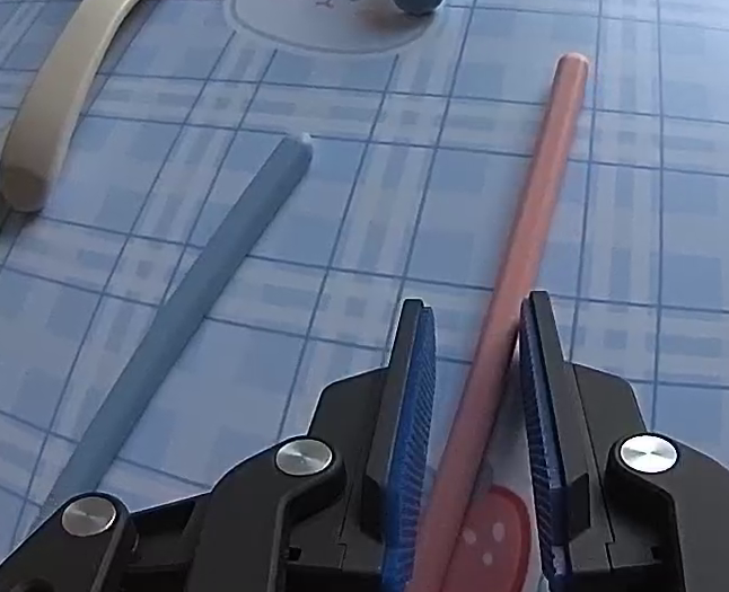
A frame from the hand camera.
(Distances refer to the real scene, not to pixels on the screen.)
The vector from the point at (220, 368) to the point at (612, 396) has a length of 3.1 in.
Between the point at (646, 24) and the point at (612, 396), the nearer to the camera turns out to be the point at (612, 396).
The depth of the point at (160, 464) is 5.2 in.
In terms of distance to the camera, between the point at (220, 368) and the point at (272, 568) the larger belongs to the point at (220, 368).
